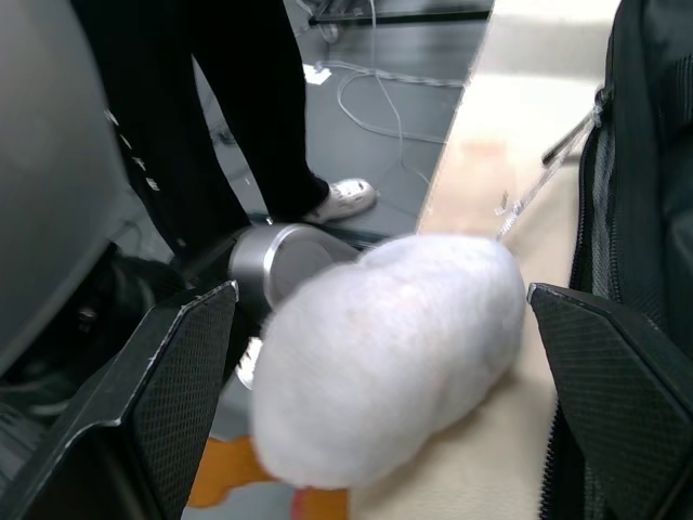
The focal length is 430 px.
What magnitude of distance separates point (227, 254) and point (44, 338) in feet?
0.53

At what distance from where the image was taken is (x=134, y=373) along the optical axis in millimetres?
63

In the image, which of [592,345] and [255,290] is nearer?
[592,345]

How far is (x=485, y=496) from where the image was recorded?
0.372ft

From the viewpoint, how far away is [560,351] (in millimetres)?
90

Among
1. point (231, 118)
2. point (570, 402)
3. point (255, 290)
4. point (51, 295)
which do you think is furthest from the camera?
point (231, 118)

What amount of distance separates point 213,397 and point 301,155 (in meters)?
0.86

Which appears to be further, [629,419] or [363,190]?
[363,190]

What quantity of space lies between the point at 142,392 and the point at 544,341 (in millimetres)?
86

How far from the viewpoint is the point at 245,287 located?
32.5 cm

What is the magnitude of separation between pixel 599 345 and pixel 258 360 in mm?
81

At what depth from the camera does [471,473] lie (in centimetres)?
11.7

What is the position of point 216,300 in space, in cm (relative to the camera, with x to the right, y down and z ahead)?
(-2.7, 0.9, 8.9)

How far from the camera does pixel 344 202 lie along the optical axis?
3.130ft

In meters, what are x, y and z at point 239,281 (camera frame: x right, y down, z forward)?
(-0.081, 0.020, 0.326)

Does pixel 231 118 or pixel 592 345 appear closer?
pixel 592 345

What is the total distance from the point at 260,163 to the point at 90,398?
87.1 cm

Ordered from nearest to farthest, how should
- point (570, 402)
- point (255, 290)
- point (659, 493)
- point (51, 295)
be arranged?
point (659, 493)
point (570, 402)
point (51, 295)
point (255, 290)

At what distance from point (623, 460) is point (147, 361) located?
0.08m

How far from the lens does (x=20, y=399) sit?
8.08 inches

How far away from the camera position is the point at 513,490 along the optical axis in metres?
0.11

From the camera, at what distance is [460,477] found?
0.386 feet

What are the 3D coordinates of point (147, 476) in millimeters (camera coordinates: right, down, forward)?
(-28, 31, 60)
